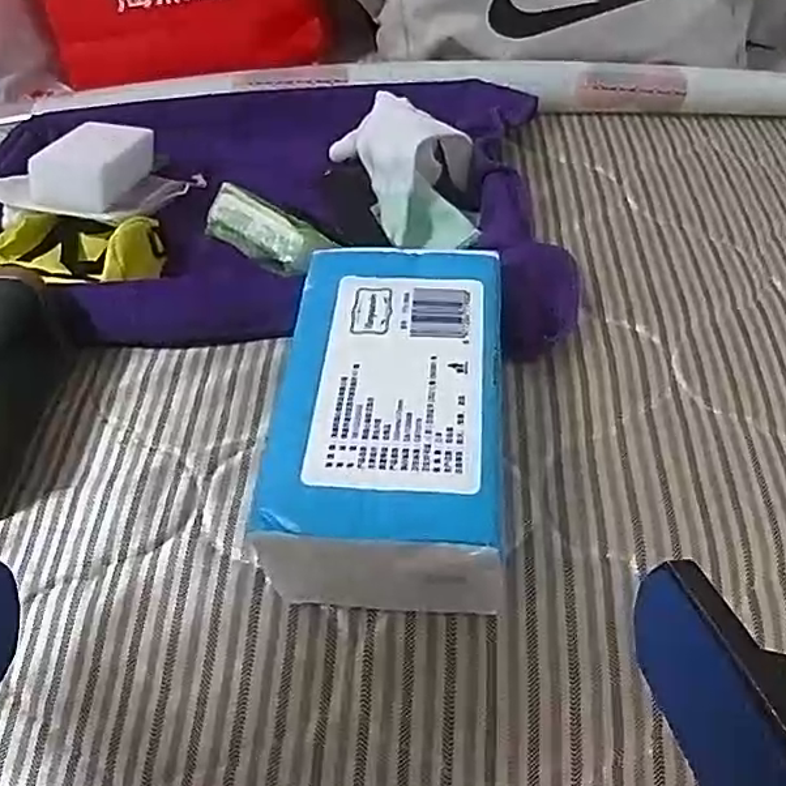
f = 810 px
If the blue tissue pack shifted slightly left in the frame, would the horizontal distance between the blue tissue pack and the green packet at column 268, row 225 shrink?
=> yes
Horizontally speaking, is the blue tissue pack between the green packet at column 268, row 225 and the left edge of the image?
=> no
